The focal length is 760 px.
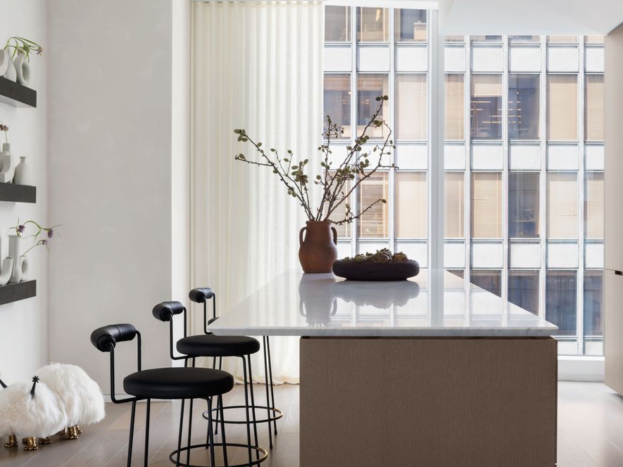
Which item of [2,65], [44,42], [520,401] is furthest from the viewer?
[44,42]

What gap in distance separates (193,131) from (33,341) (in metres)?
1.79

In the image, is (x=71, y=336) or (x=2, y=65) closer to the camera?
(x=2, y=65)

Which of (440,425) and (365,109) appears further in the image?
(365,109)

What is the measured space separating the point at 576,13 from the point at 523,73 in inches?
40.6

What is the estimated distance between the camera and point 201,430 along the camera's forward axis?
4.13 metres

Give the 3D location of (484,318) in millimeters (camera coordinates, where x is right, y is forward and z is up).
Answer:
(474, 2077, -232)

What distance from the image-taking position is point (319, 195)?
542cm

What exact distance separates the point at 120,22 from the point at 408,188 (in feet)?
7.52

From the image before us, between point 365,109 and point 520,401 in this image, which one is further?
point 365,109

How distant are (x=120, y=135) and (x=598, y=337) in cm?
363

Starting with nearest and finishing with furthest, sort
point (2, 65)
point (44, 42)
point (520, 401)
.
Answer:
point (520, 401), point (2, 65), point (44, 42)

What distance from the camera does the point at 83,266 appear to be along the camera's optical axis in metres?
4.88

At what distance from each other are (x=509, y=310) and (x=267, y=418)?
247 cm

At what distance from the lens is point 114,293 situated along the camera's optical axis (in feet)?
16.0

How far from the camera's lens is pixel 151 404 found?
487cm

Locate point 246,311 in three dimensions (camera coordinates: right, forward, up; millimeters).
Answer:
(-189, 2250, -228)

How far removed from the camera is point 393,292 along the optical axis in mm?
2828

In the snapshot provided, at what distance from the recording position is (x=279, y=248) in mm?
5414

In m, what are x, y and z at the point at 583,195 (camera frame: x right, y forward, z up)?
(1.97, 5.43, 0.28)

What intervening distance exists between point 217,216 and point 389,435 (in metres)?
3.56

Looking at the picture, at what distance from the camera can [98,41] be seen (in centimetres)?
485

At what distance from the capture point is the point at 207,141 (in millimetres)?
5425
